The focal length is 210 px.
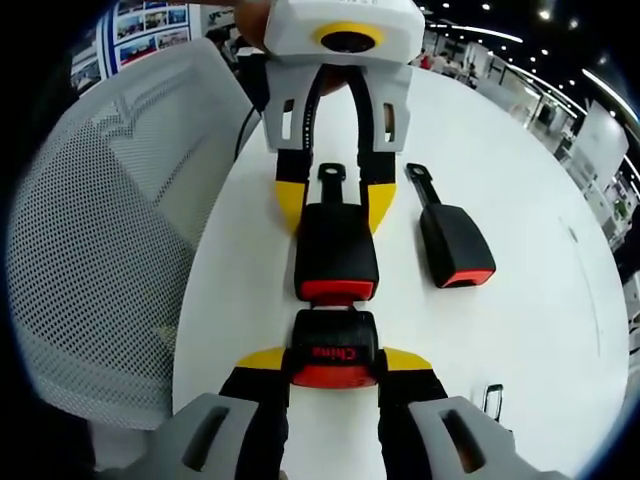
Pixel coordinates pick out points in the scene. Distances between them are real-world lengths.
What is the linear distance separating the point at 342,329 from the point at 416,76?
110.3 centimetres

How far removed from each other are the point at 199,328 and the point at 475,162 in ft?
1.383

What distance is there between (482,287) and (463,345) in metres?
0.060

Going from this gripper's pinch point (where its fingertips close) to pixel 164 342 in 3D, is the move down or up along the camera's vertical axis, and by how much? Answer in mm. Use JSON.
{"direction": "down", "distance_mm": 19}

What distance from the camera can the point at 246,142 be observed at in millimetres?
263

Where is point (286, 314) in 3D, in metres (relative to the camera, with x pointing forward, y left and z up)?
(0.142, 0.028, -0.046)

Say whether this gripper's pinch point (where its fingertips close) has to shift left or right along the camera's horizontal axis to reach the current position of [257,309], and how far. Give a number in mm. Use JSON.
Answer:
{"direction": "left", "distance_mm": 54}

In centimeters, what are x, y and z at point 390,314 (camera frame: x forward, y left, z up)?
(14.3, -4.6, -4.8)

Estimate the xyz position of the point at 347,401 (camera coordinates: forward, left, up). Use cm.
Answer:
(11.1, -1.3, -9.9)

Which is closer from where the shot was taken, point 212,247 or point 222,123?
point 212,247

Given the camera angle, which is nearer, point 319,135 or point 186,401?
point 186,401

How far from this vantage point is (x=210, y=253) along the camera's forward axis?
16.6cm

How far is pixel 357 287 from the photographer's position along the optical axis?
4.99 inches

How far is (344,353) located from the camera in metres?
0.101

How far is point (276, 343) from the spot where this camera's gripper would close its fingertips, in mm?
38

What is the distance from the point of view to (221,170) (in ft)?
0.800

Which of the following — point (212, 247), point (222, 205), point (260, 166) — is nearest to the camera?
point (212, 247)

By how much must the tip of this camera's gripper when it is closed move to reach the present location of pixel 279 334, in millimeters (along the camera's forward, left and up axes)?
(9, 36, 3)

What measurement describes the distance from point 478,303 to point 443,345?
0.054 meters

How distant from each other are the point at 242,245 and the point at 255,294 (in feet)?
0.154

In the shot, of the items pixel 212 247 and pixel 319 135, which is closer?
pixel 212 247

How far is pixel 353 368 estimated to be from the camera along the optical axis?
96 mm

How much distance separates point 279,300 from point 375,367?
0.269 feet

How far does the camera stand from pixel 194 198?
0.661ft

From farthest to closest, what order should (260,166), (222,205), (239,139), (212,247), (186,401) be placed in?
(239,139), (260,166), (222,205), (212,247), (186,401)

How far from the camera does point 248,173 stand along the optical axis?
222mm

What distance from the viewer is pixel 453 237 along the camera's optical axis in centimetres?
14.6
